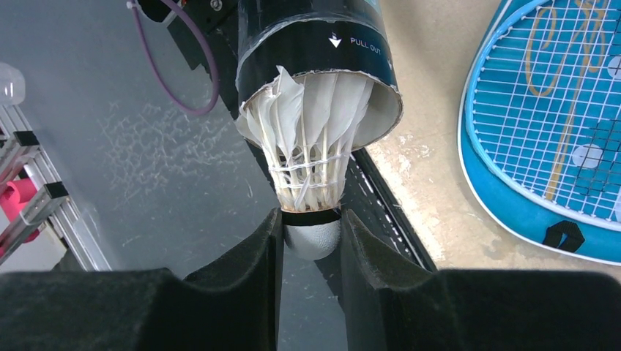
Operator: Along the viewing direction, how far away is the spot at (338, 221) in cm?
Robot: approximately 13.5 cm
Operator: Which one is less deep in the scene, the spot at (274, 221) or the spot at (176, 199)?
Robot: the spot at (274, 221)
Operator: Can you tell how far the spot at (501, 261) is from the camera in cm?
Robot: approximately 31.7 cm
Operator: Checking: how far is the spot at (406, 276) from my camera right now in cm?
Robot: approximately 7.3 cm
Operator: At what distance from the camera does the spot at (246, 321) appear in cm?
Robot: approximately 6.0 cm
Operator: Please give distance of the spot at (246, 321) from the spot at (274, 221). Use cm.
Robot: approximately 6.1 cm
